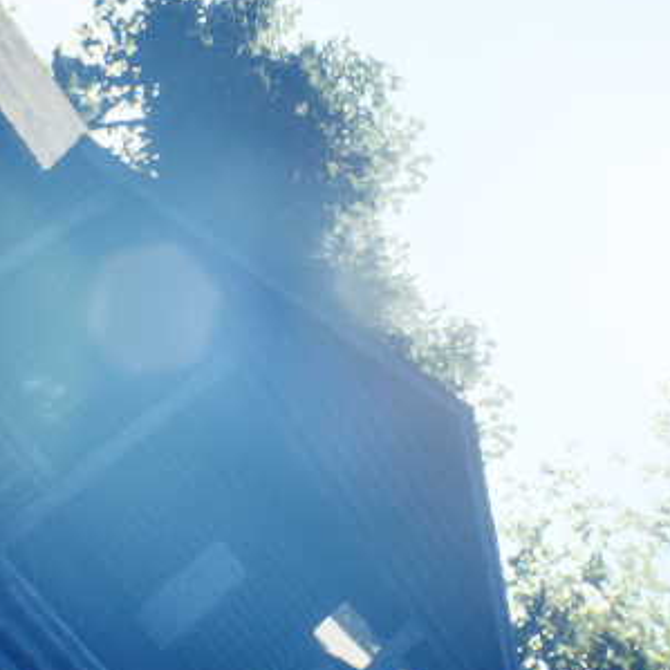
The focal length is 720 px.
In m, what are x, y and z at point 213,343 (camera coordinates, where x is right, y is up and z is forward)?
(-1.60, -0.09, 9.21)

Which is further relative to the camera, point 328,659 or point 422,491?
point 328,659

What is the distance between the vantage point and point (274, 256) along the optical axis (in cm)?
4992

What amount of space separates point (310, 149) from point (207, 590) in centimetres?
3343

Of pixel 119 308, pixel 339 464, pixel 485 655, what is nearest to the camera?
pixel 339 464

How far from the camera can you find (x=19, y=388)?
1247cm

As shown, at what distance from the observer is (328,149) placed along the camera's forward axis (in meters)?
40.7

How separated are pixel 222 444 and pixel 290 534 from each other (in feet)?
8.34

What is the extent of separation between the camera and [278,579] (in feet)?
50.3

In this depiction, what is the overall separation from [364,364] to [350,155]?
37.9m

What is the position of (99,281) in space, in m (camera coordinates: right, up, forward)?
(-4.38, 1.02, 12.91)

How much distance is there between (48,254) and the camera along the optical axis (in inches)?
490

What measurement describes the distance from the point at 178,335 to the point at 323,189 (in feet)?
120

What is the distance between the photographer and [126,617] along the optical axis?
13.3 m

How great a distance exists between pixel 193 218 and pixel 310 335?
7.77 ft

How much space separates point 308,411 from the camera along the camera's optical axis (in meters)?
9.57

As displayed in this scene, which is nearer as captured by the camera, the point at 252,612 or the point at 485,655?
the point at 485,655

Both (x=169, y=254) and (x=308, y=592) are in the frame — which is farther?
(x=308, y=592)

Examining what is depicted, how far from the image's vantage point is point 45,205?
12.3 m

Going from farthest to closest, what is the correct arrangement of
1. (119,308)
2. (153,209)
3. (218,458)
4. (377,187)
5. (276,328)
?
(377,187) → (218,458) → (119,308) → (276,328) → (153,209)

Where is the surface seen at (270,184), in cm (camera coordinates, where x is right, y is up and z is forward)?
(-416, 938, 4355)

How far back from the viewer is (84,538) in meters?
13.3

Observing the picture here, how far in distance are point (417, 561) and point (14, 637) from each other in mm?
5510
